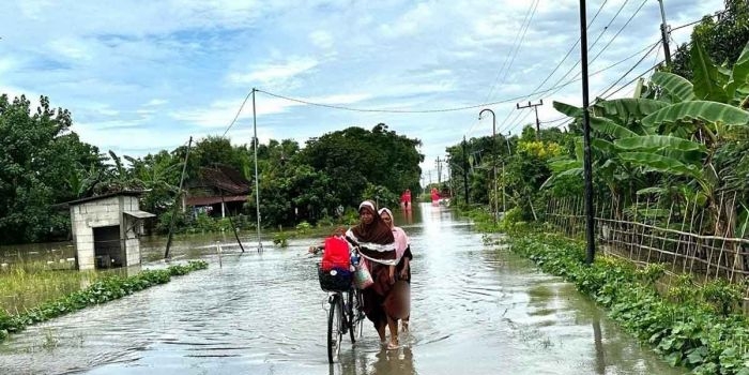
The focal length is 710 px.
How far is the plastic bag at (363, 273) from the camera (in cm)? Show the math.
Opposite edges: (360, 258), (370, 285)
True span ~ 34.3 cm
Span in pixels = sqrt((370 - 360)**2 + (285 - 258)**2) = 29 px
Distance from the camera = focal length * true span / span in pixels = 710 * 34.3 / 29 = 839.8 cm
